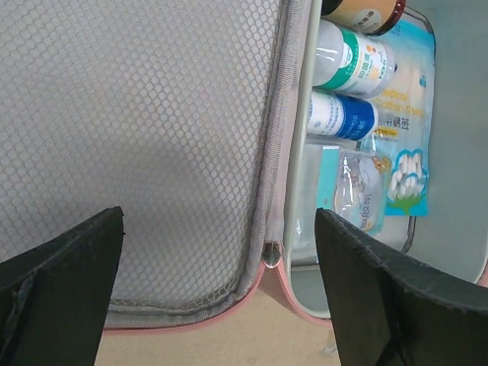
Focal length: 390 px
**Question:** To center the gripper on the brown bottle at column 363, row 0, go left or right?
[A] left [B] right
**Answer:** B

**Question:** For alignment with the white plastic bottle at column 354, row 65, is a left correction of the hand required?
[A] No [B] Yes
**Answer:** A

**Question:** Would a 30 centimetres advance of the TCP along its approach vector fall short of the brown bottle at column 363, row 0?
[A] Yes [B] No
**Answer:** B

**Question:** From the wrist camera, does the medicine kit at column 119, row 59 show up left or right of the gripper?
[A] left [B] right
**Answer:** A

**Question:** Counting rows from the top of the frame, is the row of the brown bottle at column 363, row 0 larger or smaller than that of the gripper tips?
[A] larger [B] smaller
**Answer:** B

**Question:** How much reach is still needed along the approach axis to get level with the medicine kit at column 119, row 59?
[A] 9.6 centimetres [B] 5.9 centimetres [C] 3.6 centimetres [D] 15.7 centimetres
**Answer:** B

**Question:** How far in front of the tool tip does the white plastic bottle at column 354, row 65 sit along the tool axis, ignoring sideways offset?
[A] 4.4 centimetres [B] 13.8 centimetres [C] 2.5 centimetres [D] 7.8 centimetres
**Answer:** B

